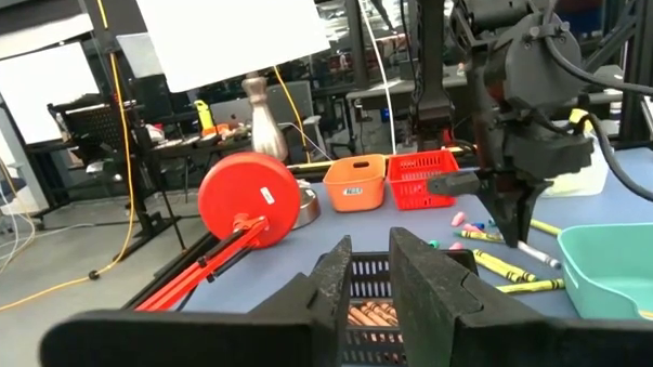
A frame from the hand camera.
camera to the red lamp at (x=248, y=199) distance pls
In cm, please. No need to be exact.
Approx. 50 cm.
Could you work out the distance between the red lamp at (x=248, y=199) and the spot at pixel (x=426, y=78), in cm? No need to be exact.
Approx. 40 cm.
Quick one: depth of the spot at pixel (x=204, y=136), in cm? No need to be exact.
Approx. 215 cm.
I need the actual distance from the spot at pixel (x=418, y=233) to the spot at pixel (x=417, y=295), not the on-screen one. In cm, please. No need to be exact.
Approx. 44 cm.
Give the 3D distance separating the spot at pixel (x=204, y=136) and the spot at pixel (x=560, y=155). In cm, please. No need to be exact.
Approx. 208 cm.
